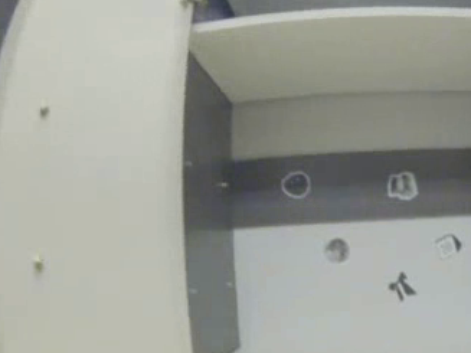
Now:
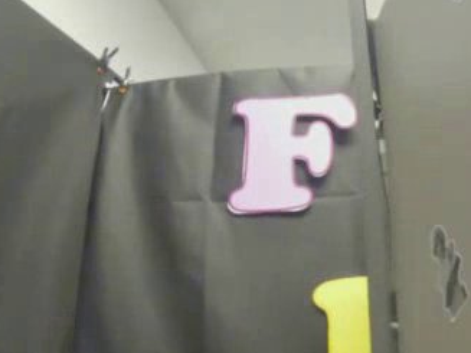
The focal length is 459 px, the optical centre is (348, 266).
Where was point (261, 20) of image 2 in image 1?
out of view
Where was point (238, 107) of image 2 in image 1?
hidden
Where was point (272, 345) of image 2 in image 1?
hidden
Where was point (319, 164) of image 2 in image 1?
hidden
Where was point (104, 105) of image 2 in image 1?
hidden
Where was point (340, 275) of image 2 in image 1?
hidden
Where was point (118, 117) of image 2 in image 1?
hidden
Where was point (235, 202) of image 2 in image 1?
hidden
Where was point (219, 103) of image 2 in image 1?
hidden
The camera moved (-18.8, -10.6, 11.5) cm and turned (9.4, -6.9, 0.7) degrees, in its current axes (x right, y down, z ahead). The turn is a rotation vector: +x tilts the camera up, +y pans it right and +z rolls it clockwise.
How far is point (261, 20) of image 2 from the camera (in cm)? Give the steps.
Match in image 1: out of view, so can't triangulate
Depth: about 250.9 cm
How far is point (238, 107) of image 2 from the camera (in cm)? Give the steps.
Match in image 1: hidden, so can't triangulate
Depth: about 108.3 cm
